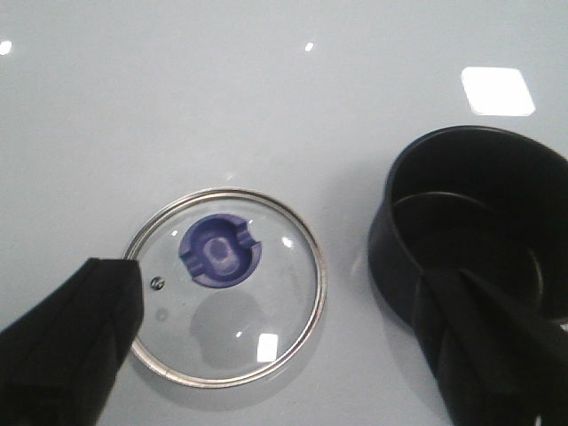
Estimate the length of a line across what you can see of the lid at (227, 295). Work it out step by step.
Actual size ≈ 17.4 cm
Opposite edges: (219, 189), (234, 384)
Size in pixels = √((234 - 219)² + (384 - 189)²) = 196 px
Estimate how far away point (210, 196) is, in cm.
41.2
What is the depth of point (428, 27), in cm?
60.2
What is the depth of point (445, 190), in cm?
42.1
